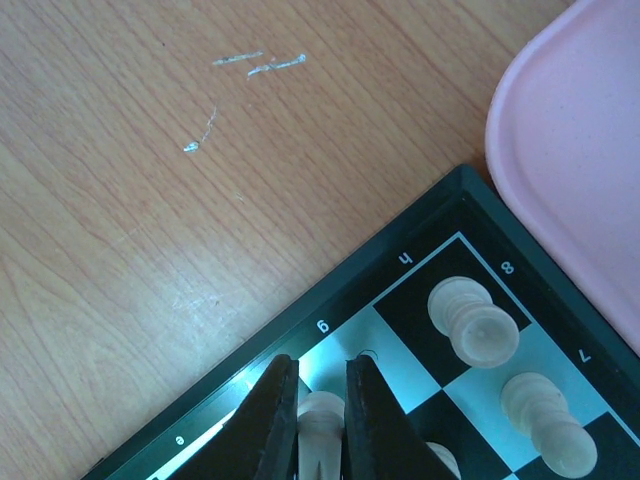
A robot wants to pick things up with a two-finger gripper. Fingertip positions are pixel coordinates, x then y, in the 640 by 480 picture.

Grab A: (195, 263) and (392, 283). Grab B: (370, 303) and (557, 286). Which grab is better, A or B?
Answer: B

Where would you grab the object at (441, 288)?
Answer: [[406, 348], [518, 262]]

